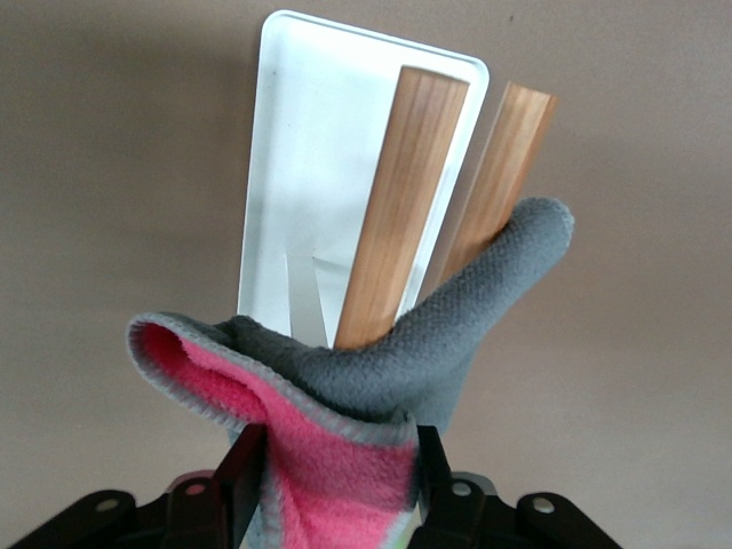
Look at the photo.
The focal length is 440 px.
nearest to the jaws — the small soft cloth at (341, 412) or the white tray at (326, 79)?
the small soft cloth
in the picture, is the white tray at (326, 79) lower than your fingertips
no
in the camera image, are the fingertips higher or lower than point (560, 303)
lower
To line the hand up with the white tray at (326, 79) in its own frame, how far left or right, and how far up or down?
left: 9 mm, then up: 148 mm
